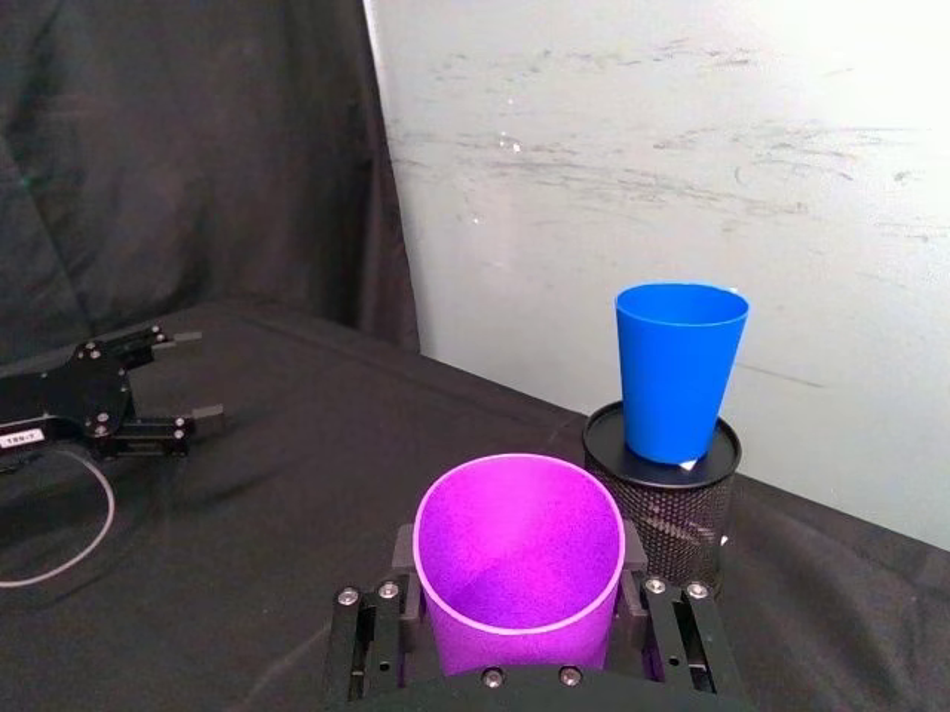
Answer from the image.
1. I need to know which of the purple cup at (520, 533) and the blue cup at (677, 330) is farther from the camera.
The blue cup.
2. How long would the blue cup at (677, 330) be if I held it up to a ruler in centimeters?
9 centimetres.
3. The blue cup at (677, 330) less wide than 3 centimetres? (Y/N)
N.
